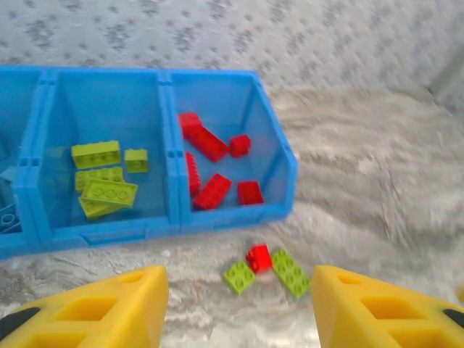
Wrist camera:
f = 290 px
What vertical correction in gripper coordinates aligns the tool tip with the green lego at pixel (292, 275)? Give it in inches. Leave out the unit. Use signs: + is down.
8.6
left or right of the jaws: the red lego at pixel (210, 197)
left
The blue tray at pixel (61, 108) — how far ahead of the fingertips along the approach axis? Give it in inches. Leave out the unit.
12.5
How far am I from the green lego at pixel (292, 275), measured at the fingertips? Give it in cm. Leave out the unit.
31.8
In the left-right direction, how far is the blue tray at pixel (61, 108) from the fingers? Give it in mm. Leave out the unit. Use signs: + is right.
-244
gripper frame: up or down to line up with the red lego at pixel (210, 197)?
down
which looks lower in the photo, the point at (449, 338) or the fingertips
the point at (449, 338)
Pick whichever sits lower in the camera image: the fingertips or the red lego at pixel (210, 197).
the fingertips
